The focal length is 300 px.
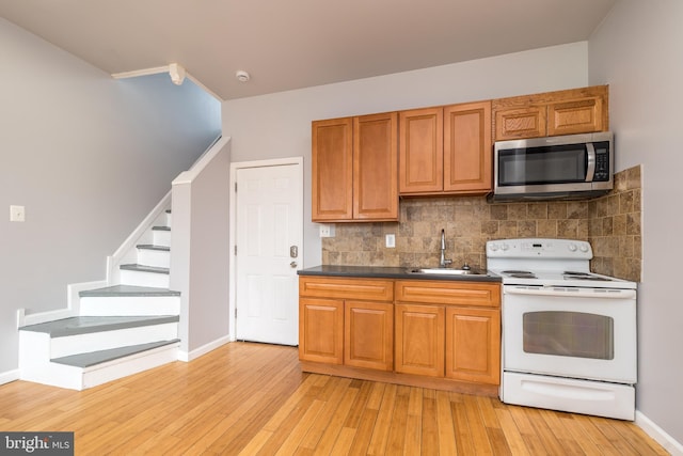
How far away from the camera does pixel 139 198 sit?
3557 millimetres

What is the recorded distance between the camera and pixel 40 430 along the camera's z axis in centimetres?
180

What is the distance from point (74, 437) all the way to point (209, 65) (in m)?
3.00

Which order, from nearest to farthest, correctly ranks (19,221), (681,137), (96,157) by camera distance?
1. (681,137)
2. (19,221)
3. (96,157)

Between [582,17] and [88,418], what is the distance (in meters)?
4.39

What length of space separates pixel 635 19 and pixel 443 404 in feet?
9.20

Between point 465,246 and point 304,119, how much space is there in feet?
6.87

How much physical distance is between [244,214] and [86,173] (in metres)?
1.52

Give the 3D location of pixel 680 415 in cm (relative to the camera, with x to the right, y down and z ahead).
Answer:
(174, 96, 156)

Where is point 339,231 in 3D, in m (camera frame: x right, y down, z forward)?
(-0.02, 0.03, 3.12)

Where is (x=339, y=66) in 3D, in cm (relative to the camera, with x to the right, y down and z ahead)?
(-2, -153, 288)

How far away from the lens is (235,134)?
11.7 feet

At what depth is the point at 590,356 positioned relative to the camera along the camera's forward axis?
1973 millimetres

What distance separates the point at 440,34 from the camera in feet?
8.00

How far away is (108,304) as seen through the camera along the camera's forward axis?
9.43ft

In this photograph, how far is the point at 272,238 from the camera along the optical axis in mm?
3344

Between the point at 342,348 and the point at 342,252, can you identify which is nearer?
the point at 342,348

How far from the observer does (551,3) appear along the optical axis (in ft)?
6.92

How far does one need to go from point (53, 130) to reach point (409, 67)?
3.28 m

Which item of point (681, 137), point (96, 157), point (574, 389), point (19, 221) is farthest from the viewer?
point (96, 157)

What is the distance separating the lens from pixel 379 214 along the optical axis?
2658 millimetres

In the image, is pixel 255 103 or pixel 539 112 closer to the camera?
pixel 539 112
